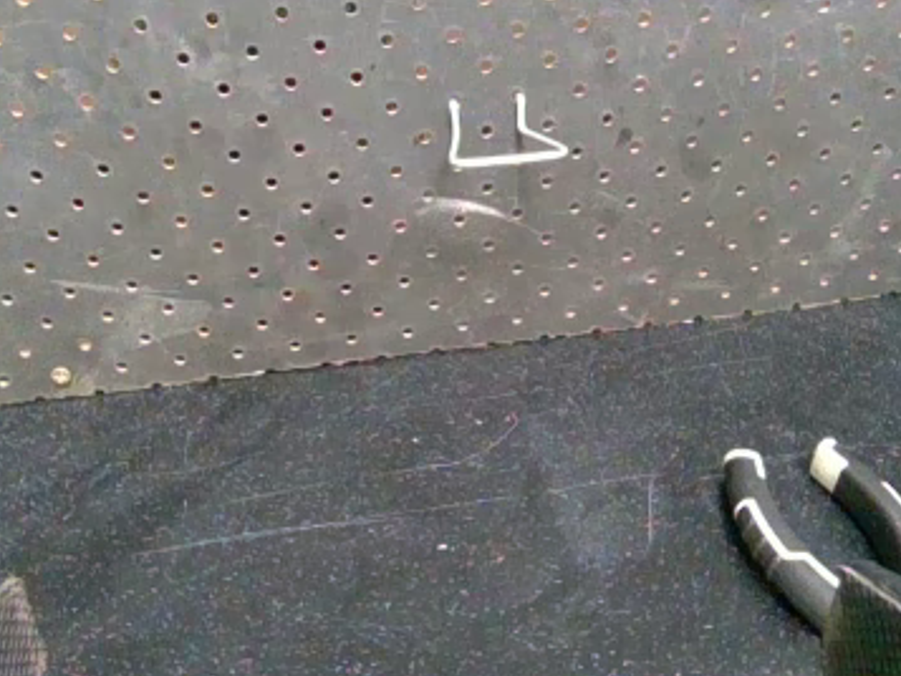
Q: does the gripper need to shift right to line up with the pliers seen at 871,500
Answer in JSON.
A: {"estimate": true}
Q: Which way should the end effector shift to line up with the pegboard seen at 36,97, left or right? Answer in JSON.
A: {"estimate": "left"}
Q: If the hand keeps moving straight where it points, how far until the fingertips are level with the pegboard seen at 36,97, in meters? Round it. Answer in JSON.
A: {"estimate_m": 0.24}
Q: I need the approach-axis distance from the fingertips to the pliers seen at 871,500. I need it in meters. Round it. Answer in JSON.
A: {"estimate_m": 0.17}
